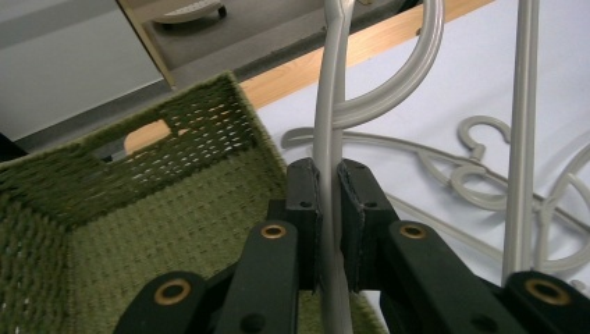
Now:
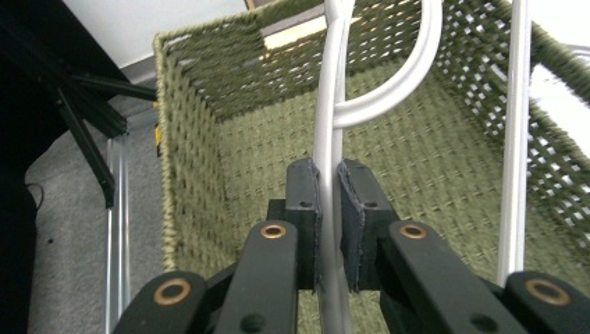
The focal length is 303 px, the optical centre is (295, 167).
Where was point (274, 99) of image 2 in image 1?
[128, 200]
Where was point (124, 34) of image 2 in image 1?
[20, 104]
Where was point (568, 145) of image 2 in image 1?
hidden
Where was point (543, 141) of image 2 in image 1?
hidden
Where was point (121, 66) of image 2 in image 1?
[21, 135]
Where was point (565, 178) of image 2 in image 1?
hidden
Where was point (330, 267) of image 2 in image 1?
moved
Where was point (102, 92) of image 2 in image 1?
out of view
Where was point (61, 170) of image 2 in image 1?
out of view
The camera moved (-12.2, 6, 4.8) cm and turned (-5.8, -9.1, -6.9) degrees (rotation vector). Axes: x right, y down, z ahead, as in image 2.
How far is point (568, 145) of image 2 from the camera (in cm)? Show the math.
Match in image 1: hidden, so can't triangulate
Depth ≈ 19.5 cm
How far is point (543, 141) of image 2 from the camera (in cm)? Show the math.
Match in image 1: hidden, so can't triangulate
Depth ≈ 21.5 cm
